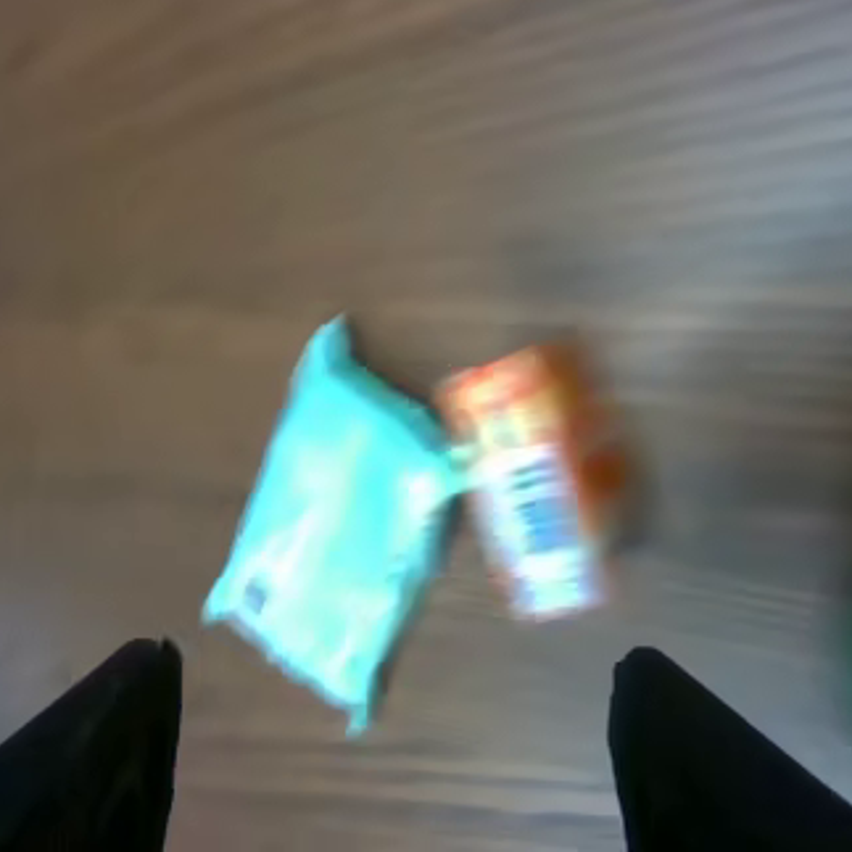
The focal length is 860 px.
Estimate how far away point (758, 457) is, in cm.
25.7
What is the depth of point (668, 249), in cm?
26.3
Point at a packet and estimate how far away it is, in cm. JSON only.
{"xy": [317, 589], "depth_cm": 30.2}
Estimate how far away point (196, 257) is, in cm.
34.0
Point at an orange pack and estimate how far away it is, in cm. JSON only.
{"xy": [523, 407], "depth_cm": 23.3}
